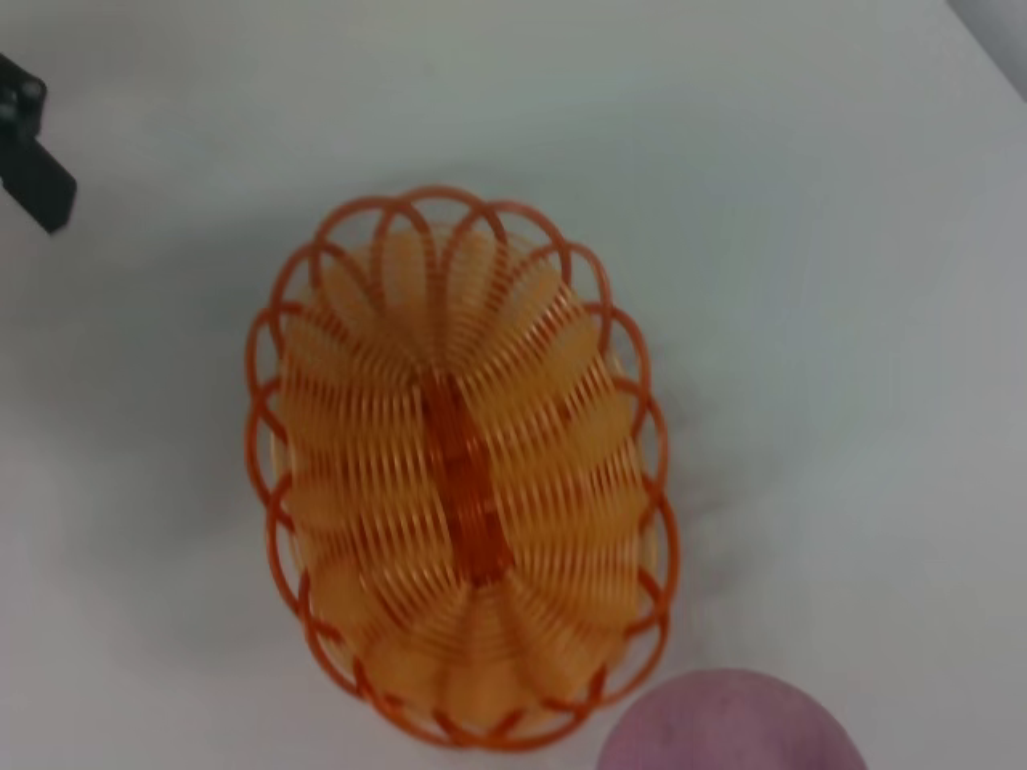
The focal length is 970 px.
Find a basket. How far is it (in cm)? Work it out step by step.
Position in the image: (458, 488)
Endpoints: (266, 514), (664, 423)
Size in pixels = sqrt((664 - 266)^2 + (514 - 423)^2) = 408 px
Real size ≈ 13.7 cm
Depth = focal length * real size / size in pixels = 970 * 13.7 / 408 = 32.6 cm
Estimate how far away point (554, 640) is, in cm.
29.5
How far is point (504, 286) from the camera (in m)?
0.34
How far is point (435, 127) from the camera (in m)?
0.40
